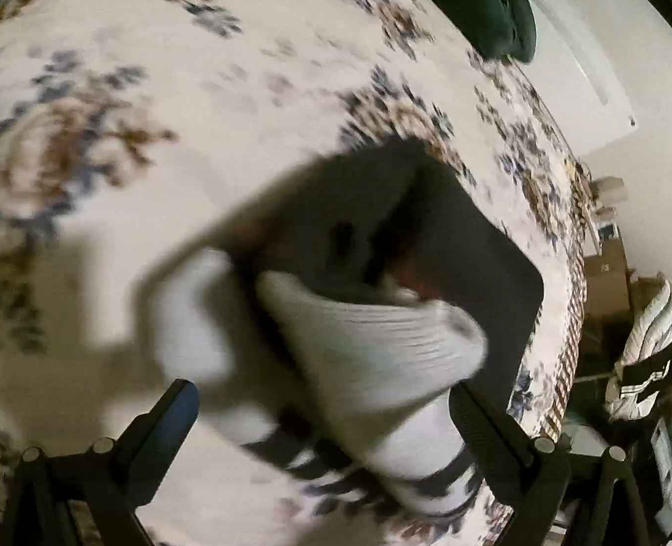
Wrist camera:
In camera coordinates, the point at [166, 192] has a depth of 0.17 m.
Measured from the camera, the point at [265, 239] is 0.20 m away.
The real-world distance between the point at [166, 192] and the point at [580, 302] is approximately 0.85 m.
